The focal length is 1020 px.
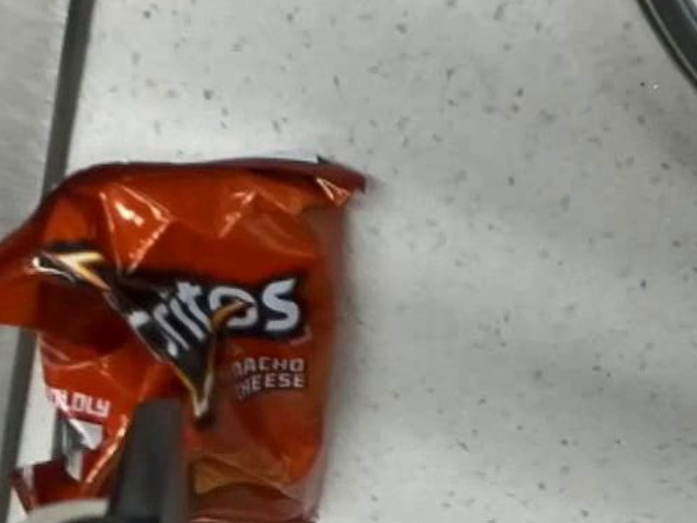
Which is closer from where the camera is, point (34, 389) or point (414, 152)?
point (414, 152)

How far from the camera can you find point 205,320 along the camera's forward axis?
282 mm

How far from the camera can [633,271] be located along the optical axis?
299mm

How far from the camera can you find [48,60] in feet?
0.955

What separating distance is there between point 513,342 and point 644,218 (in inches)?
2.12

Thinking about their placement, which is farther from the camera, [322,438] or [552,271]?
[322,438]

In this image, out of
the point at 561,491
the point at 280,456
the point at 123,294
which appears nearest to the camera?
the point at 123,294

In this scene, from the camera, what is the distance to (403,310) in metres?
0.316

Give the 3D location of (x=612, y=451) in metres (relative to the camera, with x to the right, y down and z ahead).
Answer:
(0.083, 0.061, 0.328)

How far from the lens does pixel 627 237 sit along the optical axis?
29.5cm

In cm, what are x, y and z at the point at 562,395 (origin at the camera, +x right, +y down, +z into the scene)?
(6.6, 4.2, 32.2)

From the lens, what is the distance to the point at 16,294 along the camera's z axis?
10.27 inches

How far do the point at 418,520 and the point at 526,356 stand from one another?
0.077 meters

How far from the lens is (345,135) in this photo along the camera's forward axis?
293mm

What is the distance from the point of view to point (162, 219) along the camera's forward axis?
267 mm

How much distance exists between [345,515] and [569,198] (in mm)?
140

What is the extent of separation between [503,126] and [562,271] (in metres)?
0.048

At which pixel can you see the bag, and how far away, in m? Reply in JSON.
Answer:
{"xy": [215, 236], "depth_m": 0.271}
